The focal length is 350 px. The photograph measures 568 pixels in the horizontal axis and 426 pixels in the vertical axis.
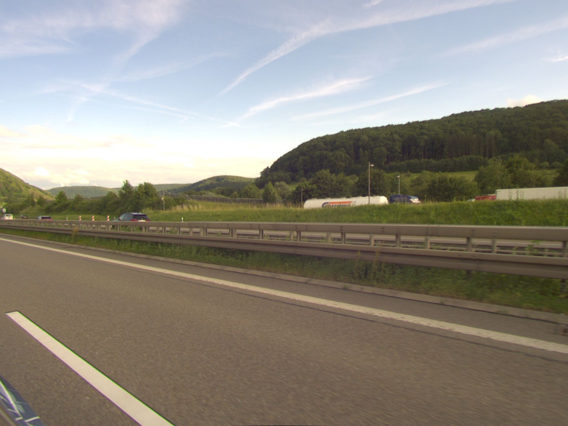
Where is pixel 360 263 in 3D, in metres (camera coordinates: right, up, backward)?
(1.56, -1.00, -7.24)

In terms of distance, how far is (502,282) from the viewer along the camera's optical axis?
19.6 feet

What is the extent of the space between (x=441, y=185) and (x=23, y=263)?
62.3 m

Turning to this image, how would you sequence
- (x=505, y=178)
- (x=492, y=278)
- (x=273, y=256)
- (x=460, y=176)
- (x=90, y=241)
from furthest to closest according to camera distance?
1. (x=460, y=176)
2. (x=505, y=178)
3. (x=90, y=241)
4. (x=273, y=256)
5. (x=492, y=278)

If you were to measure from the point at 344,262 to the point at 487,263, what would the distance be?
278 centimetres

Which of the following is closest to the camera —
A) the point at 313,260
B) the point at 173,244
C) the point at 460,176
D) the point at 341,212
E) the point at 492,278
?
the point at 492,278

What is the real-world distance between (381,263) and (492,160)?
193 ft

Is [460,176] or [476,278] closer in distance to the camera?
[476,278]

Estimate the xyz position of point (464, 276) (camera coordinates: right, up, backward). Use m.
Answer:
(3.14, -1.08, -6.17)

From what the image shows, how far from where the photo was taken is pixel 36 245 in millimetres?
18408

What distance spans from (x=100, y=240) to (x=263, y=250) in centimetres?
1113

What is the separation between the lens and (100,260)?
12.0 m

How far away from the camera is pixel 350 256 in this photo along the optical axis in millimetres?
7383

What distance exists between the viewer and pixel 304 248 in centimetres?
830

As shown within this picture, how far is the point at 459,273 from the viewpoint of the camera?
617 cm

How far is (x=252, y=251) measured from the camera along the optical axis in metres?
9.96

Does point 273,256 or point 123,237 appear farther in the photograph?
point 123,237

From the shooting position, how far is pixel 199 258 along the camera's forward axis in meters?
10.8

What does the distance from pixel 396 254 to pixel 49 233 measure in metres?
22.7

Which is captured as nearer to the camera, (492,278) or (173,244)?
(492,278)

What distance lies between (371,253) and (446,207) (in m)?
22.7

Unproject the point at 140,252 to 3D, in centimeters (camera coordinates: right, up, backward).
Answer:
(-533, -142, -1317)

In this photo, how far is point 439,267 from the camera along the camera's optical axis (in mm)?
6667
